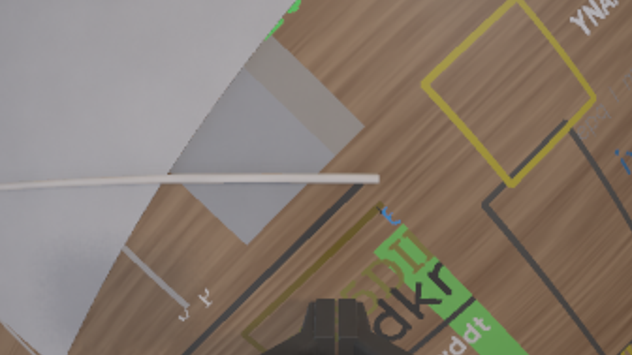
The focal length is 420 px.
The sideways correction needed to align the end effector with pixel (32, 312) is 16 cm left.
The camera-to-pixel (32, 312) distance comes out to 18 cm.
